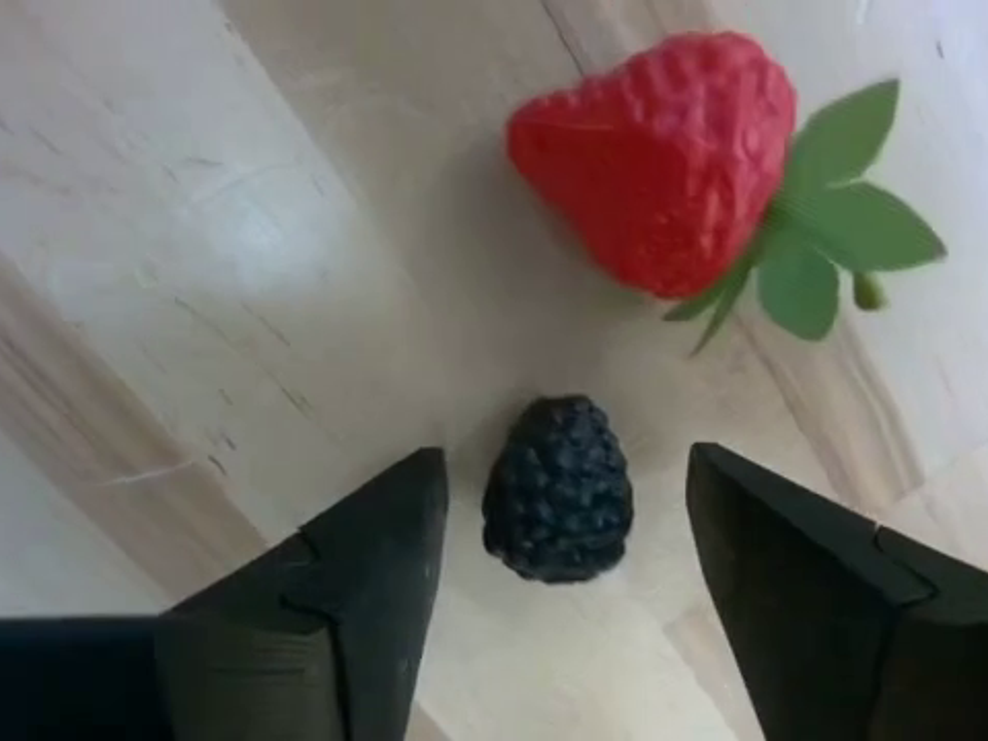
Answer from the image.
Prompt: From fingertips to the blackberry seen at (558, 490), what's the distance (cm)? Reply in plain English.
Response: The separation between the fingertips and the blackberry seen at (558, 490) measures 1.1 centimeters.

